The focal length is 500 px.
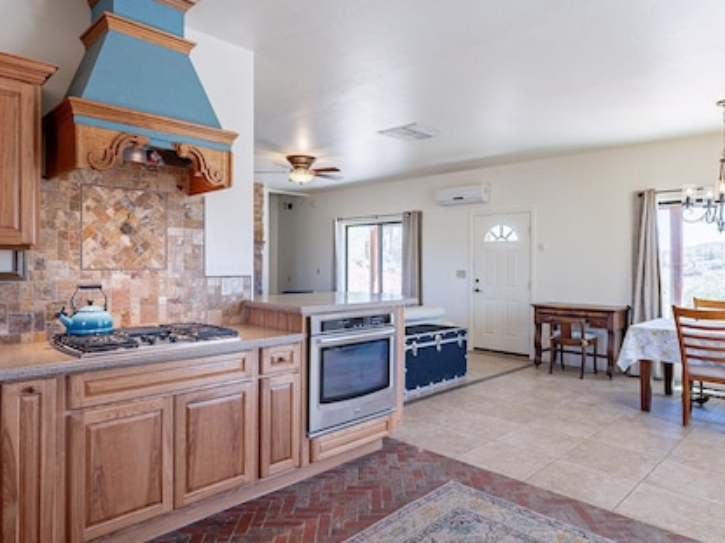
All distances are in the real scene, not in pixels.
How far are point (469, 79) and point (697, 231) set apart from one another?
354 cm

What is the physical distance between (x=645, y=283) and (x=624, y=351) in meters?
1.58

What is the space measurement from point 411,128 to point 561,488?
3.63 metres

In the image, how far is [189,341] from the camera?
2.43m

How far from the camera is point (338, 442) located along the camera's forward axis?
3150 millimetres

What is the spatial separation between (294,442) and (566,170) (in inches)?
206

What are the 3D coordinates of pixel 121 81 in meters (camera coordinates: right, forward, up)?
(-1.17, 2.43, 0.93)

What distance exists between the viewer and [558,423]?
416 cm

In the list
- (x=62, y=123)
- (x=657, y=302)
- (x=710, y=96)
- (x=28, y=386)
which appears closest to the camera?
(x=28, y=386)

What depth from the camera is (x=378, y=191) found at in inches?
344

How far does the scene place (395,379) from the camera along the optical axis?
11.4 feet

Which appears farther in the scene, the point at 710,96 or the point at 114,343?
the point at 710,96

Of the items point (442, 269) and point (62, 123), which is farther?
point (442, 269)

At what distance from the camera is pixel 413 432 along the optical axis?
3946 mm

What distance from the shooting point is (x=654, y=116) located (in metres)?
4.65

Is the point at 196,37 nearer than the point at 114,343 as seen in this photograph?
No

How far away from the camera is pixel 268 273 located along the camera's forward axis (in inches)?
391

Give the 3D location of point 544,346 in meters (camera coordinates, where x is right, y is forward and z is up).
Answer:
(2.44, 6.63, -1.01)

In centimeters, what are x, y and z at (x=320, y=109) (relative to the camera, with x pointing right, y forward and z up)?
(-38, 458, 150)

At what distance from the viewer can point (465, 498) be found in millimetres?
2857

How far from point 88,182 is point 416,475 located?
257cm

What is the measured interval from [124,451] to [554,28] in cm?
326

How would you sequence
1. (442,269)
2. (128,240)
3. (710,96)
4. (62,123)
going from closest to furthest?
(62,123), (128,240), (710,96), (442,269)
